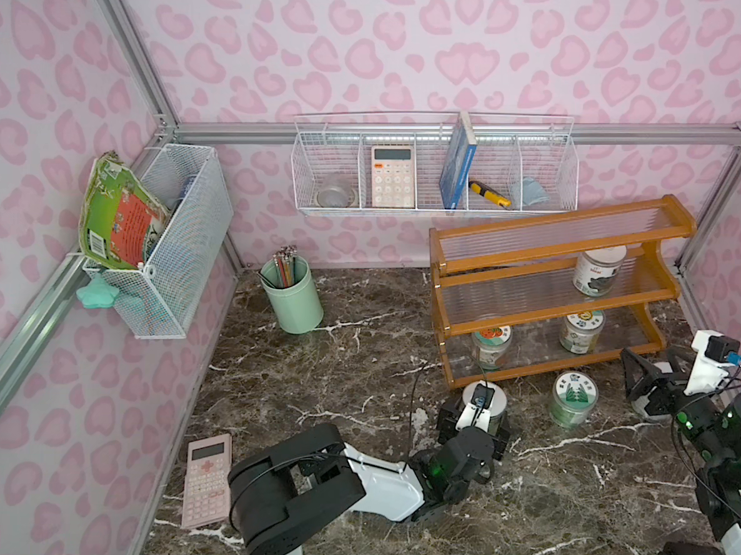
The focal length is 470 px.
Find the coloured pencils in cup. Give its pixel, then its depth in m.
(285, 259), 1.002 m
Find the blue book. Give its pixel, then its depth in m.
(457, 163), 0.897 m
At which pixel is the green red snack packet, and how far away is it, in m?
(120, 220), 0.748 m
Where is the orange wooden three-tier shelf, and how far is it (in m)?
(552, 291), 1.124 m
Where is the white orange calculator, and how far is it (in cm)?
(393, 165), 95.9 cm
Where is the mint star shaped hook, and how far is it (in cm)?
(95, 294), 63.6 cm
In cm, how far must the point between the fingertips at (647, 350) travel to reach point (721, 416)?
17.4
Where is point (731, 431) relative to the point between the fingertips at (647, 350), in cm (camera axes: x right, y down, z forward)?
2.1, 8.0, -18.1
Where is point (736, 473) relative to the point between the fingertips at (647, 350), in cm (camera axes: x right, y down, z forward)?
3.6, 13.7, -16.8
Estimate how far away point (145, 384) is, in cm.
91.1
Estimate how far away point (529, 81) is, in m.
0.919
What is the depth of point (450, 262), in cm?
82.1
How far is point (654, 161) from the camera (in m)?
1.054
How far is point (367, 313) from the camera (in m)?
1.141
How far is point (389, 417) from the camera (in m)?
0.953
